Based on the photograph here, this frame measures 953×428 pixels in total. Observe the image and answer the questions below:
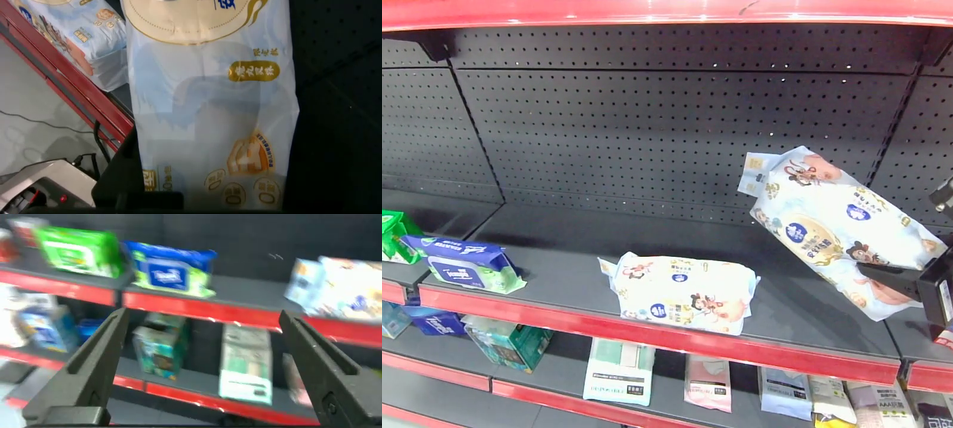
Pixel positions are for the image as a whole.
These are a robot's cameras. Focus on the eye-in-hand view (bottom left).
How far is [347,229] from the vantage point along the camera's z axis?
1.864 feet

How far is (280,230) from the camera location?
59.6cm

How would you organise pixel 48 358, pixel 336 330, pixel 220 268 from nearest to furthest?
pixel 336 330 < pixel 220 268 < pixel 48 358

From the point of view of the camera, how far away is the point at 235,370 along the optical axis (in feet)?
2.225

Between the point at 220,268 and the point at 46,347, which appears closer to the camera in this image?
the point at 220,268

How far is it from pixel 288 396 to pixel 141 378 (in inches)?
20.72

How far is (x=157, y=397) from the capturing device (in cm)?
100.9

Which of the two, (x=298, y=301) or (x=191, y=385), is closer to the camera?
(x=298, y=301)

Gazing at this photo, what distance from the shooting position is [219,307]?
1.440ft

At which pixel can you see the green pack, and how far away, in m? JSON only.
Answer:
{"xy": [78, 249], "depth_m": 0.474}

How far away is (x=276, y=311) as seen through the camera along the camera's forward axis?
0.421 meters

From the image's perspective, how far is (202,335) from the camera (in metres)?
0.845

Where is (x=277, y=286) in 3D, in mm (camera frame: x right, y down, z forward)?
(220, -95, 505)

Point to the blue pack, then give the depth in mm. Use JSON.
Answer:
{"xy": [170, 271], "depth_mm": 425}

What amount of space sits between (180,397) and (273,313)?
45.0 cm

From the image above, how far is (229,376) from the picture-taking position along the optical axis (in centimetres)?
67.1

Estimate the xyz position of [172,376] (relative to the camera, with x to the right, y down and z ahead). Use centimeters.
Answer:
(-7.0, 18.7, 70.3)

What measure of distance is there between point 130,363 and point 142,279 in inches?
16.73

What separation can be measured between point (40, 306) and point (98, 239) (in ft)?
1.576
